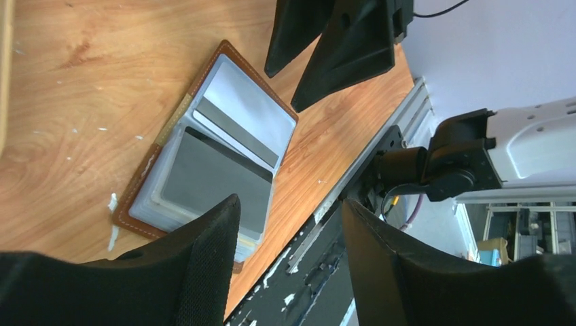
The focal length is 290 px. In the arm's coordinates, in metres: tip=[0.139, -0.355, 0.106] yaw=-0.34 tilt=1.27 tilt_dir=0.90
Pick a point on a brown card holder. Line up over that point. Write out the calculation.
Brown card holder: at (123, 220)
Spot straight below the gripper: (196, 211)
Offset right in the image ≈ -0.050 m
Offset up in the image ≈ -0.009 m
Image right, in the arm's axes = (cos(yaw), sin(yaw)) = (cos(-0.34), sin(-0.34)) = (0.943, -0.333)
Image up, in the arm's axes = (-sin(yaw), cos(yaw)) = (0.333, 0.943)
Move = offset right · image right + offset up · image up = -0.050 · (0.943, -0.333) + (-0.009) · (0.333, 0.943) = (-0.050, 0.008) m
New position = tip + move = (0.139, -0.355) + (-0.050, 0.008) = (0.089, -0.347) m
Length of the move = √((-0.050)² + 0.008²) = 0.051 m
Already lined up (within 0.02 m)? 0.051 ≥ 0.02, so no
